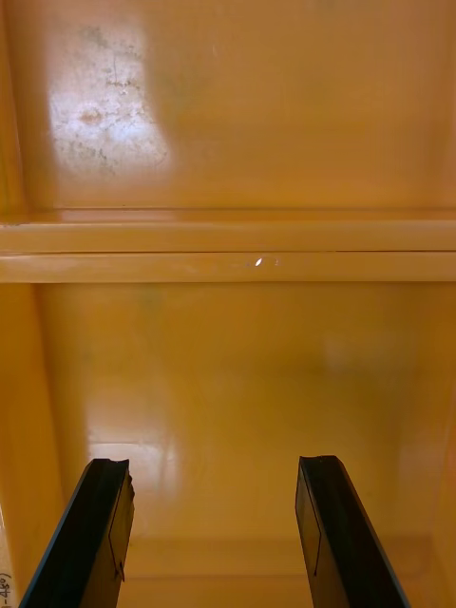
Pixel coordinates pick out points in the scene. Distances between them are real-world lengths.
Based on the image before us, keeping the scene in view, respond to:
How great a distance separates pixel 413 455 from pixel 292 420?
0.101m

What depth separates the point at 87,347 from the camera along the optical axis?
26.6cm

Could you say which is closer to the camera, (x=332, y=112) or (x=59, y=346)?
(x=332, y=112)

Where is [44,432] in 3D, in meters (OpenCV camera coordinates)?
(-0.127, 0.100, 0.269)

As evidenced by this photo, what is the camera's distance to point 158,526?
30.4 cm

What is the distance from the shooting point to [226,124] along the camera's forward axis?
230 mm

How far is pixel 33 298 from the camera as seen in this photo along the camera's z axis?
0.255m

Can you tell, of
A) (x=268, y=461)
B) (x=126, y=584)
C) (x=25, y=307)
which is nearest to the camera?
(x=25, y=307)

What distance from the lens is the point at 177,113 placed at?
0.229 metres

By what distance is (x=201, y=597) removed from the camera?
309 mm

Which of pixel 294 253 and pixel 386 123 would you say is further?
pixel 386 123

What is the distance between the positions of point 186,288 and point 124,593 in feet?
0.892

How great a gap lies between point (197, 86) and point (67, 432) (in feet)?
0.852

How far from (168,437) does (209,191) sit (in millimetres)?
183

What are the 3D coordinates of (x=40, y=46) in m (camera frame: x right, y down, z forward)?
(-0.106, -0.148, 0.220)

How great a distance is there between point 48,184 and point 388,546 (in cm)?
38.4

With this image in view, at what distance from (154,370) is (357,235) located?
0.167m

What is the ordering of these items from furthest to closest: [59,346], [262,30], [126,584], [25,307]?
[126,584]
[59,346]
[25,307]
[262,30]

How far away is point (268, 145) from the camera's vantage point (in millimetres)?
233

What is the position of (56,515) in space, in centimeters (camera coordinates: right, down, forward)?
(-12.5, 17.0, 28.5)

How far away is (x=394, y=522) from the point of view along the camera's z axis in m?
0.302

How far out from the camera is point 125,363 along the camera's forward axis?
0.269 metres
